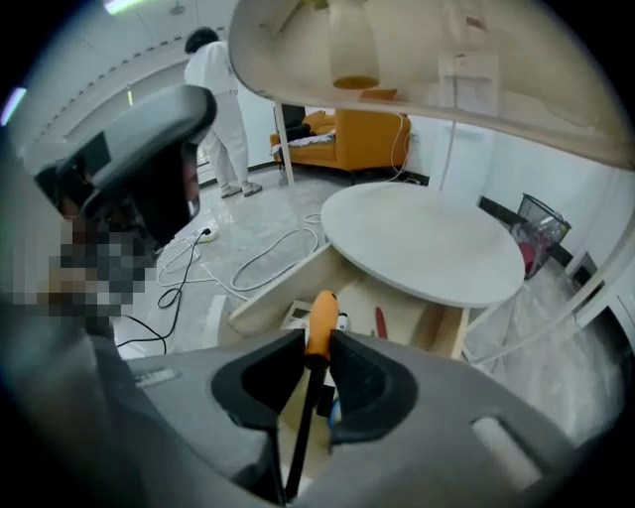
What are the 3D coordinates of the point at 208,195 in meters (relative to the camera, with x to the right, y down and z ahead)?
(-1.435, -0.763, 1.599)

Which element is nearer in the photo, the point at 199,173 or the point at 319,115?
the point at 319,115

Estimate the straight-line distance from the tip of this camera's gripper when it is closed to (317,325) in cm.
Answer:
0.7

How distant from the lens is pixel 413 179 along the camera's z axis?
3.638 feet

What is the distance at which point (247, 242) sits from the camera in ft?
2.032

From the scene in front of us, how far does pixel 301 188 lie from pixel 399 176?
89.8 cm

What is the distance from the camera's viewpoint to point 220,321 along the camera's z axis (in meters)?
0.152

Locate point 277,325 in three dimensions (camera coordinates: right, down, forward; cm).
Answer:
(-7.2, 12.0, 23.5)

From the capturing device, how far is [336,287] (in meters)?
0.289

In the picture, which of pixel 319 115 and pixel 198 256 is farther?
pixel 319 115

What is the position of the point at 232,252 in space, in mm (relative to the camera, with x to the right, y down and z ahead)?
(-367, -10, 577)

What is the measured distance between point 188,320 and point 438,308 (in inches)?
25.02

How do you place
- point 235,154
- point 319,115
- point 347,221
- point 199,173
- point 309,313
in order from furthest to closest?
point 199,173
point 319,115
point 235,154
point 347,221
point 309,313

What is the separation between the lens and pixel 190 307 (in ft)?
1.248

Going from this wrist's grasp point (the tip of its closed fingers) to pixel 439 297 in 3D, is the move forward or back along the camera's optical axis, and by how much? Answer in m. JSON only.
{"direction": "forward", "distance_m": 0.024}

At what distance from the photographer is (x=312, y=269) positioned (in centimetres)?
25.8

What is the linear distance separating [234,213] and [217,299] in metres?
0.931

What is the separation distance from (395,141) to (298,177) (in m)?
1.025

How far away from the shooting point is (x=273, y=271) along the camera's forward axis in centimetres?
46.9

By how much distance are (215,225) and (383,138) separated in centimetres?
125.4

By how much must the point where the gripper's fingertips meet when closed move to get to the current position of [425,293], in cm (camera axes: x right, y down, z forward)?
(11.9, -1.2, 3.1)

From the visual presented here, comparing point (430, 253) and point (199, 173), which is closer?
point (430, 253)

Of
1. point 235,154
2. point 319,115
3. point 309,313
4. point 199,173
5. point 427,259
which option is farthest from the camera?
point 199,173

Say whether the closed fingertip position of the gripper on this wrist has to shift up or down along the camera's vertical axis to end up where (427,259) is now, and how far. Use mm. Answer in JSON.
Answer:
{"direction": "up", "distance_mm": 47}

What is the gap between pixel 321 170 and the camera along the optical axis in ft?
5.610

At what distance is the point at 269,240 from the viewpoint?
0.612 meters

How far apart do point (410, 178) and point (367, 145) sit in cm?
57.8
